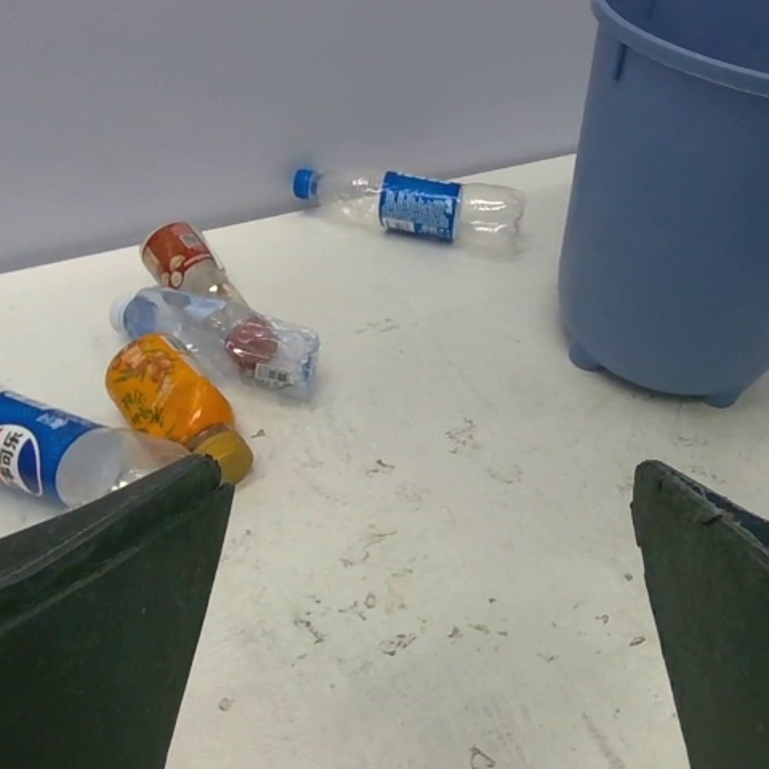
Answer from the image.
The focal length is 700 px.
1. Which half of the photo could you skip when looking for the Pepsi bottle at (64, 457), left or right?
right
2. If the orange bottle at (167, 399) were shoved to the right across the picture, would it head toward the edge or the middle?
the middle
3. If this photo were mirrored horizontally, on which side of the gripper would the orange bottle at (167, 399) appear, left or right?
right
